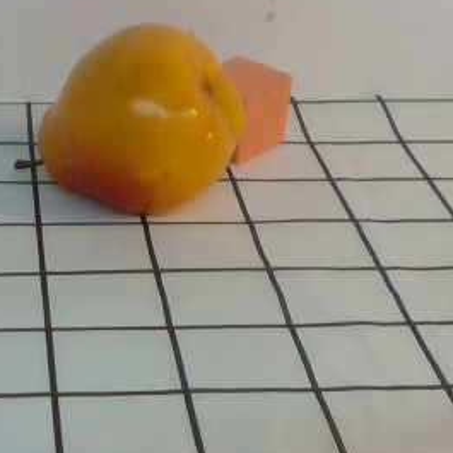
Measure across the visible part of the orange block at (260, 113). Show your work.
True size ≈ 4.4 cm
Opposite edges: (256, 62), (264, 150)
Apparent size = √((264 − 256)² + (150 − 62)²) = 88 px
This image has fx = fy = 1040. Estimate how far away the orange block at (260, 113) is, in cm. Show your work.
Distance = focal length × true size / apparent size = 1040 × 4.4 / 88 = 52.0 cm
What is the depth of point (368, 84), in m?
0.594
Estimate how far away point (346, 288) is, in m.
0.446
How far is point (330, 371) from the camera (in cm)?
40.0
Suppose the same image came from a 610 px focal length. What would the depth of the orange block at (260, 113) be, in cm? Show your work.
Distance = focal length × true size / apparent size = 610 × 4.4 / 88 = 30.5 cm
